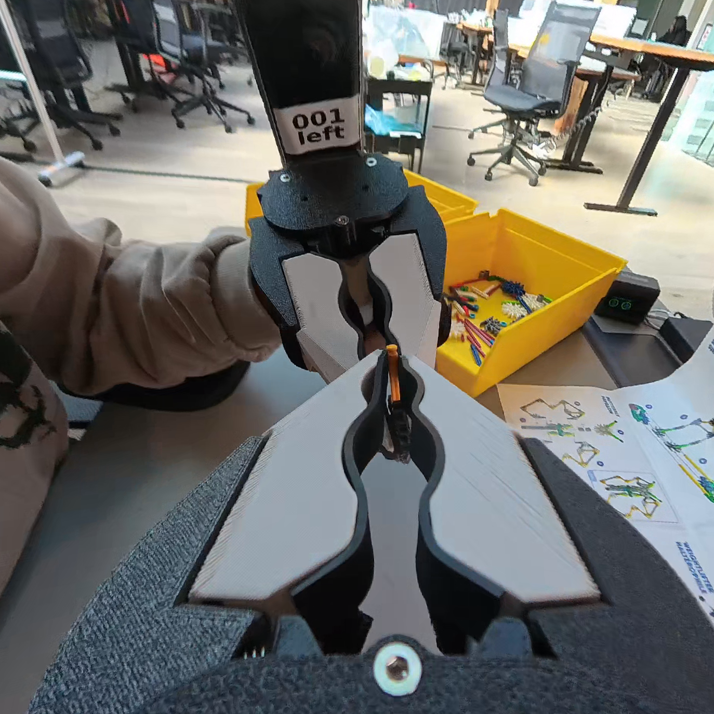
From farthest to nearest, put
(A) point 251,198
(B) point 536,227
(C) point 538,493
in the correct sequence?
(A) point 251,198, (B) point 536,227, (C) point 538,493

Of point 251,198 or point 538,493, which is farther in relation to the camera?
point 251,198

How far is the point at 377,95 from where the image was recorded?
2.59 metres

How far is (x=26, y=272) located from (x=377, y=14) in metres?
2.81

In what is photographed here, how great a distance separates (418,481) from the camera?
37.4 centimetres

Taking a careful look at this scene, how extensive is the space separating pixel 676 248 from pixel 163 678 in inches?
135.54

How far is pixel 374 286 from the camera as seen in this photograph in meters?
0.19

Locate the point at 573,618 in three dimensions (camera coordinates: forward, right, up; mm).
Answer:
(54, 32, -39)

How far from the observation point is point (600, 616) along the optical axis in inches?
2.14

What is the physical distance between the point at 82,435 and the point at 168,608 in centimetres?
41.9

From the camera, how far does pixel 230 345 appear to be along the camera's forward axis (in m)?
0.37

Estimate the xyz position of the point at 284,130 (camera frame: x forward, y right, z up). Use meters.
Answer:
(0.212, -0.031, 0.102)

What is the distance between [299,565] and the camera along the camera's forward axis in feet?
0.22

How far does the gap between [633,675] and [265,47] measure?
21.0 centimetres

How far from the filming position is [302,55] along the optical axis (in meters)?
0.18

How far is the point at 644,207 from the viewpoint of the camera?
10.663ft

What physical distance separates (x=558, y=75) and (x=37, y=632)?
13.294 ft

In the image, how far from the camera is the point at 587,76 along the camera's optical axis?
3.57 meters

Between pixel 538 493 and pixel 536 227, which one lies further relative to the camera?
pixel 536 227

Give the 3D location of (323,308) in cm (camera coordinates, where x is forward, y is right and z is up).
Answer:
(18.4, -1.2, 1.9)

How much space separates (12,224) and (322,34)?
310 millimetres

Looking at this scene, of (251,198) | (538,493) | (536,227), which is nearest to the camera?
(538,493)
